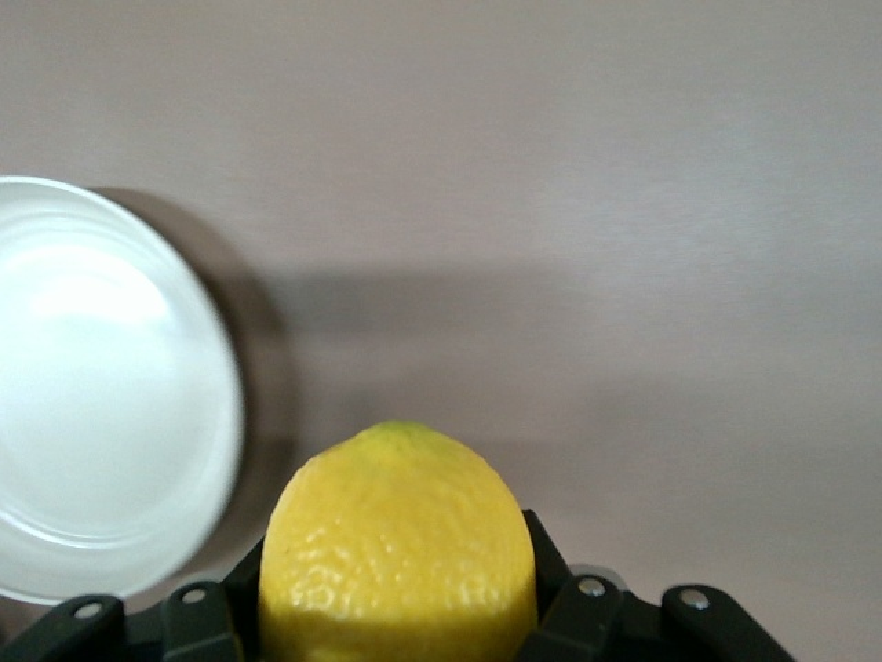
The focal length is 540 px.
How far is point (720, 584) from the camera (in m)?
0.231
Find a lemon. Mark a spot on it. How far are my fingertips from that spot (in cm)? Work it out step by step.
Where the fingertips would meet: at (409, 527), depth ≈ 16.4 cm
Lemon: at (396, 559), depth ≈ 11.1 cm
Forward = object depth − fingertip depth = 11.1 − 16.4 = -5.3 cm
Right of the fingertips ≈ 0.1 cm
Down from the fingertips ≈ -1.3 cm
Total distance = √(forward² + right² + down²) = √((-5.3)² + 0.1² + (-1.3)²) = 5.5 cm
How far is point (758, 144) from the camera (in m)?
0.206
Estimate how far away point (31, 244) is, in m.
0.252
